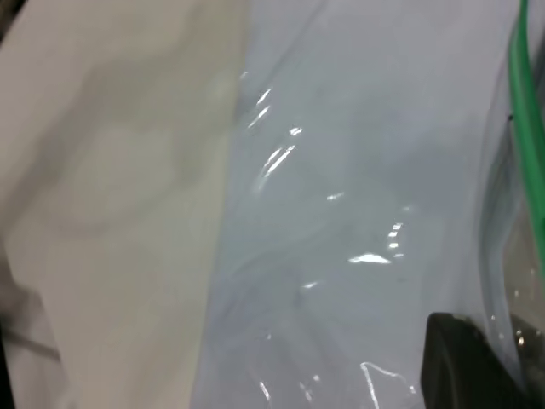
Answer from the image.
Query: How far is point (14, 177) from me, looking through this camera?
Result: 49 cm
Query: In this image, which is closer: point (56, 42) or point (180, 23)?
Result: point (180, 23)
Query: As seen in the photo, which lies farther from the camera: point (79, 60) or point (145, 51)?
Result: point (79, 60)
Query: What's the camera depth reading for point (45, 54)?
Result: 53 cm
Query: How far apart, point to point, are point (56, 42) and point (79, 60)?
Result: 7 cm
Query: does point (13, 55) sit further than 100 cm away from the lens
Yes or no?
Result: no
